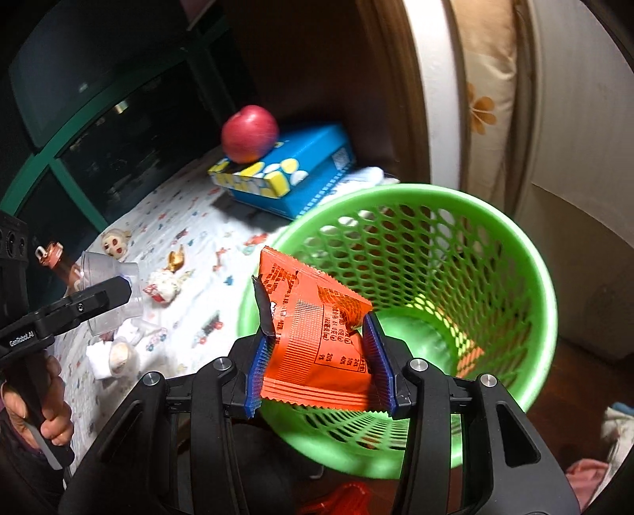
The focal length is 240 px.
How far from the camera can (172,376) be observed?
9.54 inches

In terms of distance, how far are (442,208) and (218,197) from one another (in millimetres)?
470

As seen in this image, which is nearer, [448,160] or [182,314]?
[182,314]

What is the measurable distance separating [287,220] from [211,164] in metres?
0.530

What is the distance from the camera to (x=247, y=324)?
19.8 cm

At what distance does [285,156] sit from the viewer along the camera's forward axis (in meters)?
0.306

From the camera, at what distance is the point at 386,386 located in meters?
0.071

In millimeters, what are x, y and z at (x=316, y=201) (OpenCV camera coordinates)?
(-4, -81, 357)

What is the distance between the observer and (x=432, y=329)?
1.216 feet

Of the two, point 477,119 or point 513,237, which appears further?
point 477,119

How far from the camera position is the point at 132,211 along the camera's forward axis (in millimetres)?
673

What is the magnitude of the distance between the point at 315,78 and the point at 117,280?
1.194 ft

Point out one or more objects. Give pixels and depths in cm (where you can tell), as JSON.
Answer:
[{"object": "bottle", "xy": [60, 262]}, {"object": "cup", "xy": [103, 269]}, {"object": "orange snack wrapper", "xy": [313, 317], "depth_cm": 10.5}]

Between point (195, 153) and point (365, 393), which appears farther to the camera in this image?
point (195, 153)

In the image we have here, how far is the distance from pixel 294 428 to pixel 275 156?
0.323m

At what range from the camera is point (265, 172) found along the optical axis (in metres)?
0.298

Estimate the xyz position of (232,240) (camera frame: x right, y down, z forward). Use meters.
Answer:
(-0.143, -0.025, 0.384)

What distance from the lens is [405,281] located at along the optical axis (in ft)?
1.151
